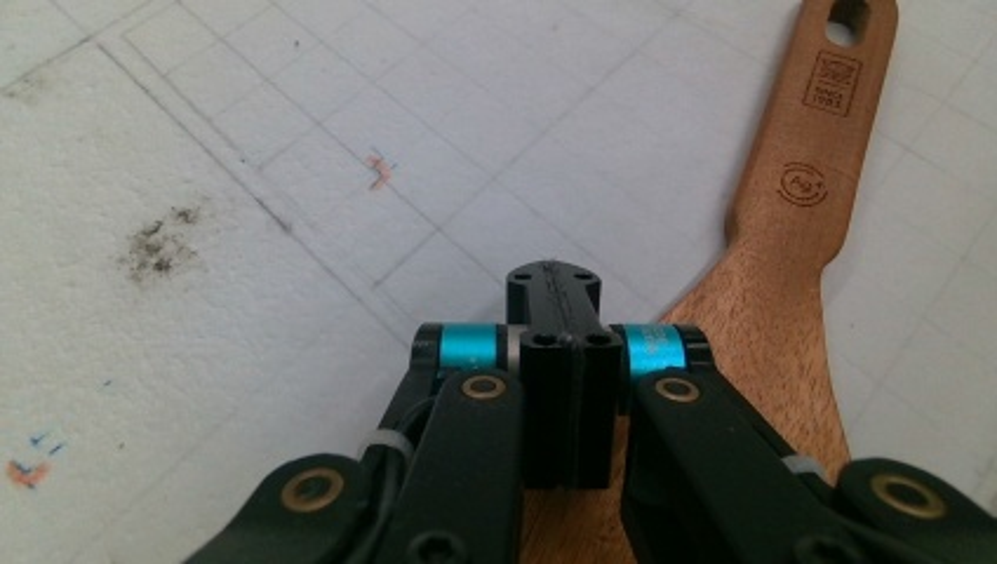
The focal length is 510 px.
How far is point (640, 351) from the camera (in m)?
0.076
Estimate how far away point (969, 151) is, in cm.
13.0
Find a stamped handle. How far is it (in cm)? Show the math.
Location: (793, 198)
Opposite edges: (768, 110), (866, 143)
Span in pixels = sqrt((866 - 768)**2 + (143 - 110)**2) = 103 px
Physical span ~ 2.5 cm
Depth = focal length * physical span / span in pixels = 510 * 2.5 / 103 = 12.4 cm
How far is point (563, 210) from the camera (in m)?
0.127
